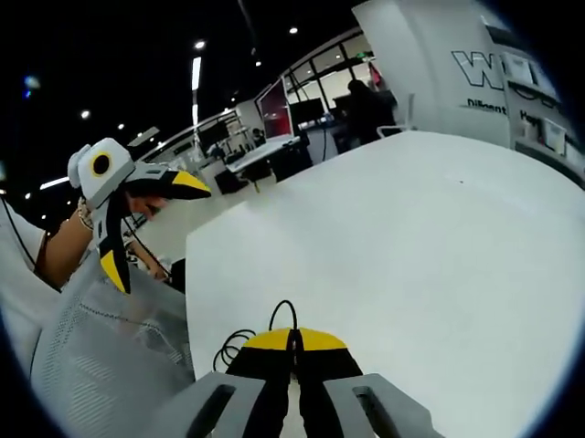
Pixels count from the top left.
From the viewpoint of this photo, point column 272, row 286 is 25.2cm away.
The distance between the lens and point column 251, row 335 is 19.7cm.
Judging by eye, point column 351, row 330 is 16.8cm from the camera.
From point column 366, row 372 to point column 204, row 384 it is 14.4cm.
Point column 433, row 156 sits 44.5cm from the camera.
Given point column 278, row 119 and point column 366, row 372, the farther one from the lens is point column 278, row 119.
Relative to the camera, point column 204, row 384 sits at a depth of 4.5cm.
